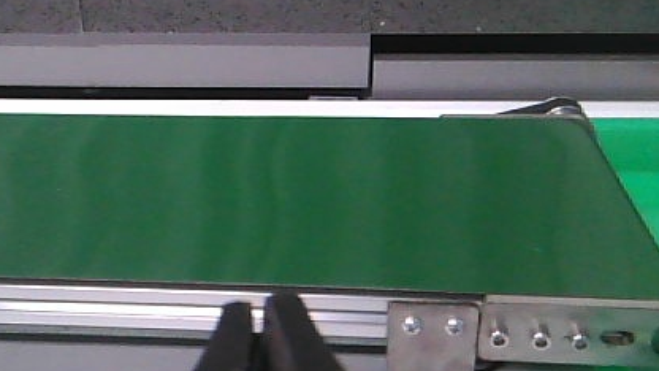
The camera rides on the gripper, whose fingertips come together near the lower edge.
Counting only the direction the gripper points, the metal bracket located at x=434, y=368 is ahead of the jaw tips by 15.5 centimeters.
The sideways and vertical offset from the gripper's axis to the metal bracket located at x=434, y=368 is 6.5 centimeters to the right and 11.5 centimeters down.
